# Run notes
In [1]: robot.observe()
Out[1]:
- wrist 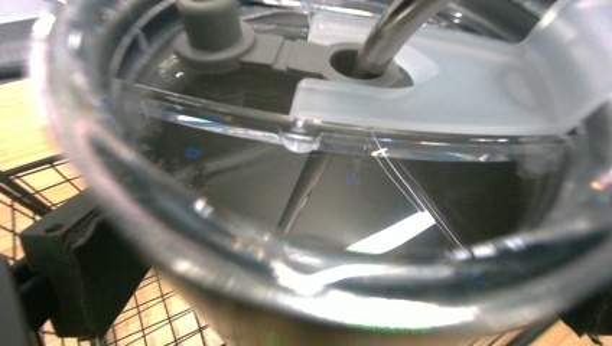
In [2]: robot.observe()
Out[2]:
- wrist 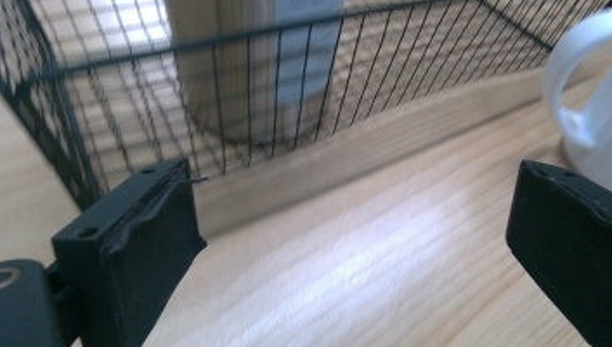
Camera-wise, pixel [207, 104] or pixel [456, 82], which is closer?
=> Pixel [207, 104]
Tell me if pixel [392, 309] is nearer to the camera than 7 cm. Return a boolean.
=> False
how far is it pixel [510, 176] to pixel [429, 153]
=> 5.0 cm
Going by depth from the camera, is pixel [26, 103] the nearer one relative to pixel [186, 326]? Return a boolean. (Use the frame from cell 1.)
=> False
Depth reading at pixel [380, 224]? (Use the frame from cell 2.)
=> 19.0 cm
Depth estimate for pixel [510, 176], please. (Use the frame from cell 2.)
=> 21.9 cm
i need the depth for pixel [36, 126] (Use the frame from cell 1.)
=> 24.5 cm
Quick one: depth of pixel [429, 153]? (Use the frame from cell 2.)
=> 22.6 cm
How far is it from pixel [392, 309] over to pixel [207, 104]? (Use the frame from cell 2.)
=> 13.8 cm
